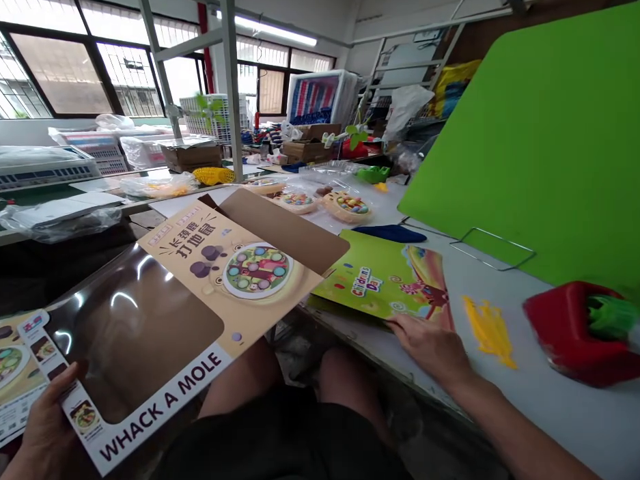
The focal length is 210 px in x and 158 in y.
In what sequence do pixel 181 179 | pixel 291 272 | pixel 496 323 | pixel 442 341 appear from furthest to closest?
pixel 181 179, pixel 496 323, pixel 442 341, pixel 291 272

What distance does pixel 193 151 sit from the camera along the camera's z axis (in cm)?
110.3

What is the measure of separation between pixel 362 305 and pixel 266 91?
20.224ft

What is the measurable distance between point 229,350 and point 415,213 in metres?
0.845

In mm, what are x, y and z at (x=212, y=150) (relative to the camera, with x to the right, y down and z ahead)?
(-644, -730, 1162)

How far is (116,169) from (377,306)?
4244 mm

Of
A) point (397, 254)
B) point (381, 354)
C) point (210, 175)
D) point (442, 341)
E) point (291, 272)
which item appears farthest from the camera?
point (210, 175)

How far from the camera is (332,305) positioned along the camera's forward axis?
1.556 ft

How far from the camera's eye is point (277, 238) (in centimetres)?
36.8

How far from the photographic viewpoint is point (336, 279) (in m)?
0.546

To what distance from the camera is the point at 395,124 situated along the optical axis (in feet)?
7.122

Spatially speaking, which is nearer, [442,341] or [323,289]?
[442,341]

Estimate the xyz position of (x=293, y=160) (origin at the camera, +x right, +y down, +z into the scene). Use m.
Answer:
(-0.189, -0.759, 1.519)

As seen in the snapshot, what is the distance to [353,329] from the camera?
441 millimetres

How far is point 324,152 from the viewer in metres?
1.593

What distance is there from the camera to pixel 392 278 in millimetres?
596

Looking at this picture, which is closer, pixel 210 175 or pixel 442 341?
pixel 442 341

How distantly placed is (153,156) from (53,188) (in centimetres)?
103.2

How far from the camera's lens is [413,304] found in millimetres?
533

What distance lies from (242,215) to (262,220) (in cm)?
4.5

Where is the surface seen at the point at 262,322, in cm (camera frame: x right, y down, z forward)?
(-7.1, 13.6, 25.7)

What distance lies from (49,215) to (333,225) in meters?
0.993

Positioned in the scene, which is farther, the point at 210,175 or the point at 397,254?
the point at 210,175
